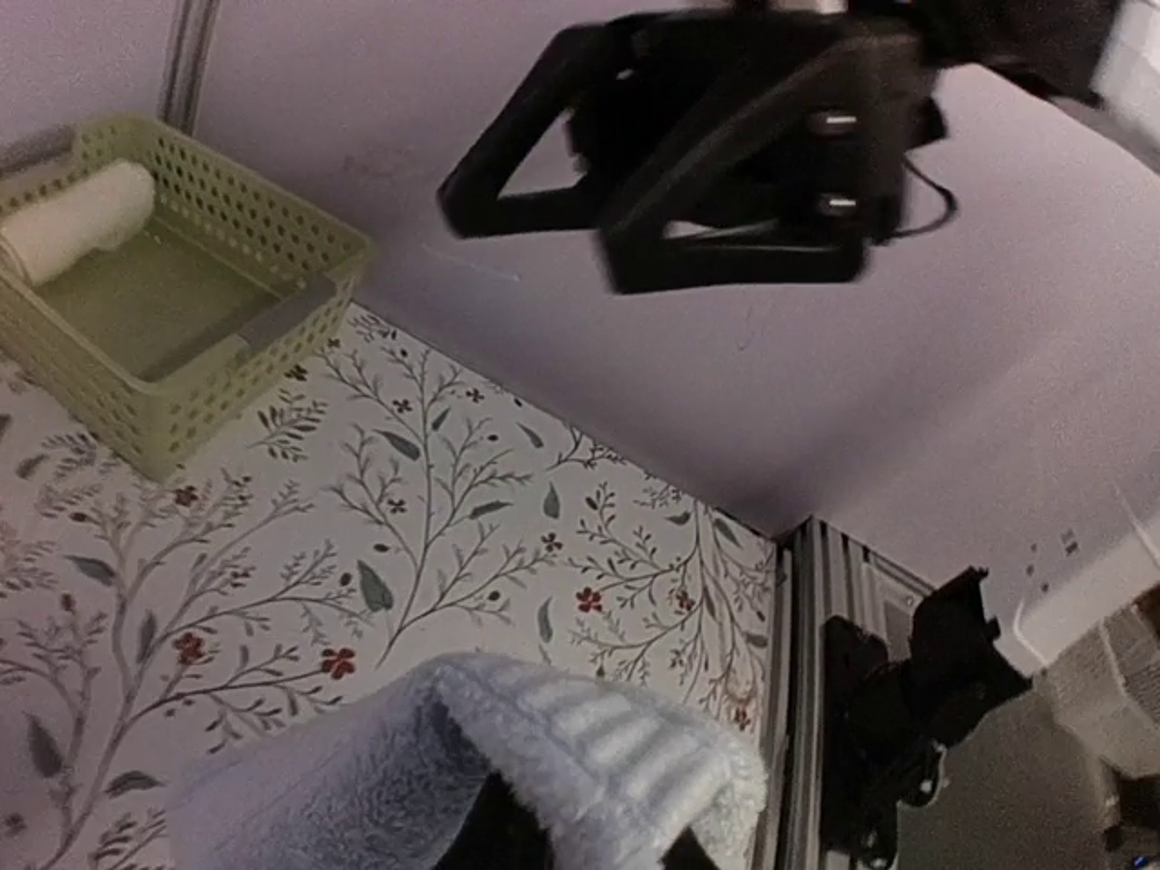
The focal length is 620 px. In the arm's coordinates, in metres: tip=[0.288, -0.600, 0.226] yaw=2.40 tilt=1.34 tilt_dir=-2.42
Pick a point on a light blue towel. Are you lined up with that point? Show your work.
Light blue towel: at (372, 783)
Spot straight below the gripper: (373, 868)
Gap right in the image: about -0.025 m
Gap up in the image: about 0.002 m
Image right, in the arm's axes = (cos(yaw), sin(yaw)) = (cos(2.40), sin(2.40)) = (-0.737, 0.675)
Image up, in the arm's axes = (-sin(yaw), cos(yaw)) = (-0.675, -0.737)
Move = gap right * image right + gap up * image up = -0.025 * (-0.737, 0.675) + 0.002 * (-0.675, -0.737) = (0.017, -0.018) m
Goal = tip + move = (0.288, -0.600) + (0.017, -0.018) = (0.305, -0.618) m
Length of the move = sqrt(0.017^2 + (-0.018)^2) = 0.025 m
Lined up (within 0.02 m)? 0.025 >= 0.02, so no
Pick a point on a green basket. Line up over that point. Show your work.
Green basket: at (164, 334)
Spot straight below the gripper: (373, 868)
Gap right in the image: about -0.220 m
Gap up in the image: about 0.272 m
Image right, in the arm's axes = (cos(yaw), sin(yaw)) = (cos(2.40), sin(2.40)) = (-0.737, 0.675)
Image up, in the arm's axes = (-sin(yaw), cos(yaw)) = (-0.675, -0.737)
Move = gap right * image right + gap up * image up = -0.220 * (-0.737, 0.675) + 0.272 * (-0.675, -0.737) = (-0.021, -0.349) m
Goal = tip + move = (0.288, -0.600) + (-0.021, -0.349) = (0.267, -0.949) m
Length of the move = sqrt((-0.021)^2 + (-0.349)^2) = 0.350 m
Already lined up (within 0.02 m)? 0.350 >= 0.02, so no
